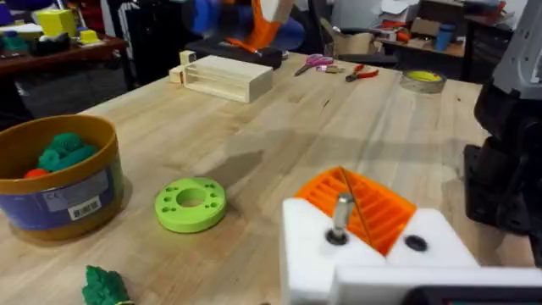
how long is the pale wooden block located at (225, 78)
I need it in m. No need to be exact.
Answer:
0.21
What's the distance to the pale wooden block located at (225, 78) from the camera position? I need it in m. No need to be exact.
Answer:
0.69
